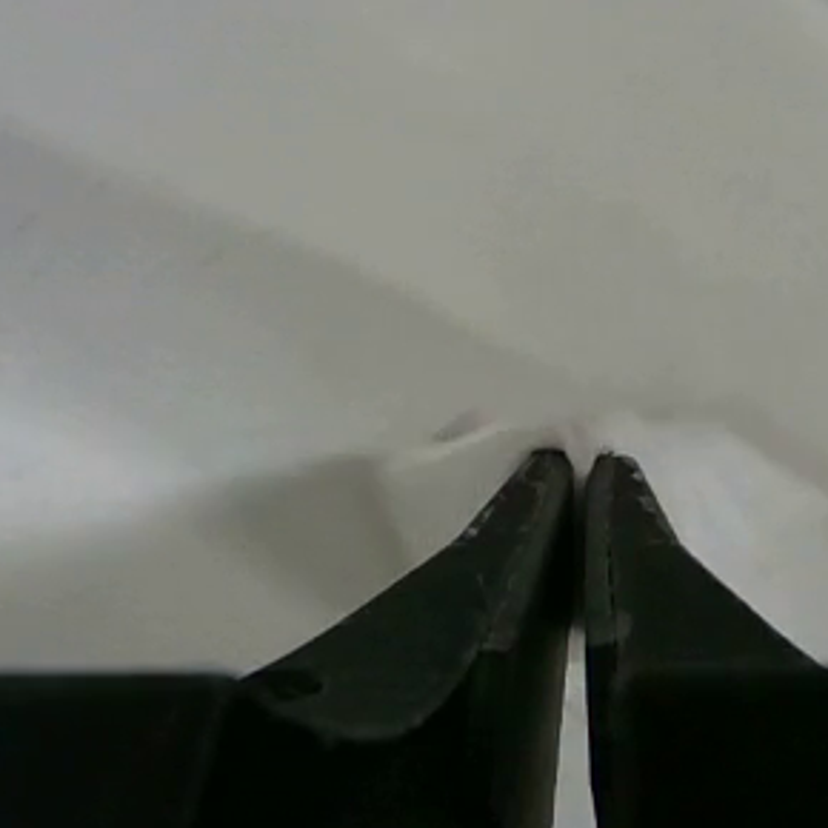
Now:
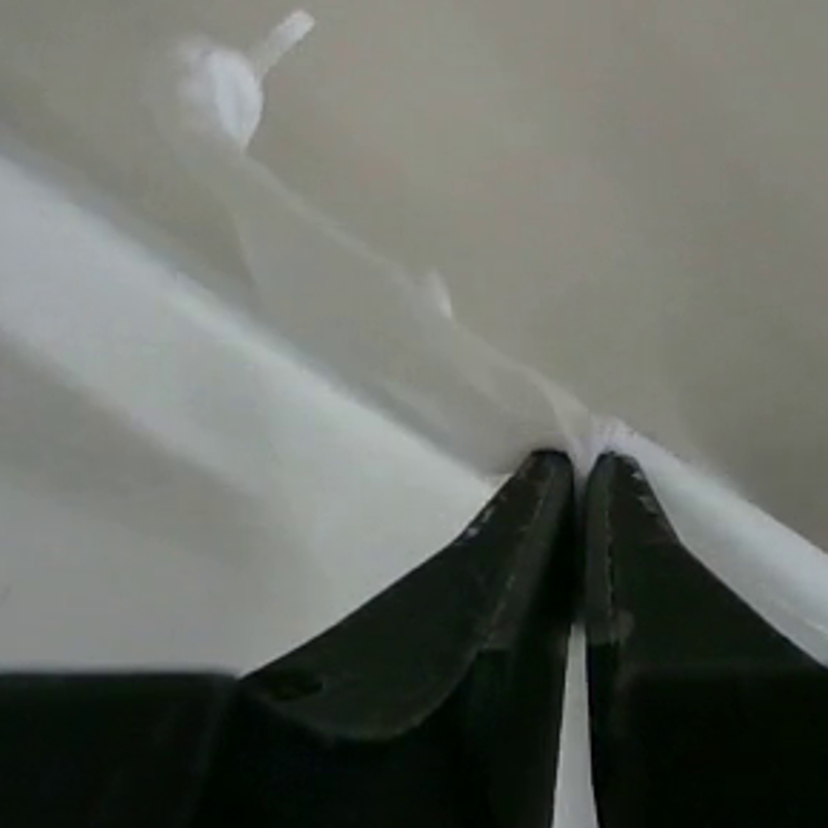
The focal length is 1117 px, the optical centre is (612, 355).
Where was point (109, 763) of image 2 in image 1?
on the gripper
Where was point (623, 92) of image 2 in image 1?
out of view
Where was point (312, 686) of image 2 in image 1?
on the gripper
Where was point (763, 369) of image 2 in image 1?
out of view
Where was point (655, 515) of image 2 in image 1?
on the gripper
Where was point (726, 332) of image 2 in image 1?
out of view
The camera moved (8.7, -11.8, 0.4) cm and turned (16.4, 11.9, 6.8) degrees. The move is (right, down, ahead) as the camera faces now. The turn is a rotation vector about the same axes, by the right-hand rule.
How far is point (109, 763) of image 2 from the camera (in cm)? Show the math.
In image 1: it moves with the camera, so can't triangulate
Estimated depth ≈ 3.2 cm
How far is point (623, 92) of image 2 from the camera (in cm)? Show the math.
In image 1: out of view, so can't triangulate
Estimated depth ≈ 54.5 cm
